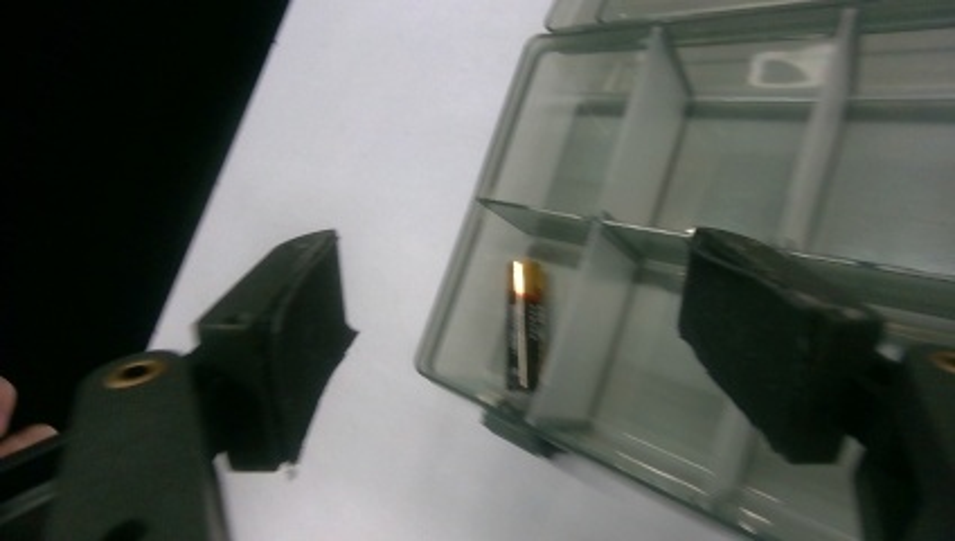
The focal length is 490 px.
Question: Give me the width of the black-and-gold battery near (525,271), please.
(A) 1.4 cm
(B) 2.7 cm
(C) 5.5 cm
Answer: (A) 1.4 cm

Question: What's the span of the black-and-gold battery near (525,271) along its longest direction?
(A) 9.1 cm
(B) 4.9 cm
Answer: (B) 4.9 cm

